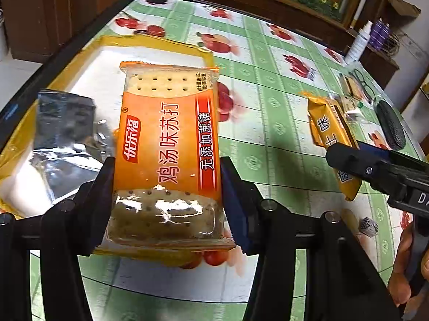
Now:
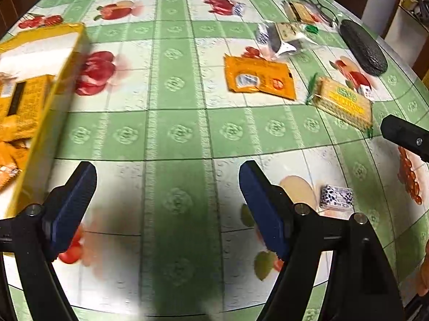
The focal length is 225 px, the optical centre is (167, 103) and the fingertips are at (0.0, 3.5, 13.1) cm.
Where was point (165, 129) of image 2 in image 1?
[278, 163]
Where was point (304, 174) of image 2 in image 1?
[353, 209]
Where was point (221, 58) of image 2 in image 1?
[306, 116]
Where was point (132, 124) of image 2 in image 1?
[256, 154]
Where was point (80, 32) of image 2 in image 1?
[205, 58]
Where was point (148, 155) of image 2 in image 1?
[271, 181]
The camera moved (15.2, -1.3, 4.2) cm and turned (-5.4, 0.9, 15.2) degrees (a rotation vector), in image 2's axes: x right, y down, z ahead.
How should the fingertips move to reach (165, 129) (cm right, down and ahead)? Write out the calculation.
Same point in image 1: (278, 163)
Lens distortion: too large to triangulate
Estimated depth ≈ 21.9 cm
Right of the camera = (x - centre x) × depth / focal length = (165 - 167) × 21.9 / 225 = -0.2 cm
Down from the camera = (y - centre y) × depth / focal length = (129 - 103) × 21.9 / 225 = 2.5 cm
From the fingertips = (right, down, depth) - fingertips = (-0.2, 2.5, 21.9) - (0.0, 3.5, 13.1) = (-0.2, -1.0, 8.8) cm
If I closed now, would that point be between the fingertips? no
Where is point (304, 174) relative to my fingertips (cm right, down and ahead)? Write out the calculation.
Same point in image 1: (353, 209)
Lens distortion: too large to triangulate
Estimated depth ≈ 17.8 cm
Right of the camera ≈ 13.1 cm
Down from the camera ≈ 6.7 cm
From the fingertips = (right, down, depth) - fingertips = (13.1, 6.7, 17.8) - (0.0, 3.5, 13.1) = (13.1, 3.2, 4.7) cm
If I closed now, would that point be between the fingertips? no
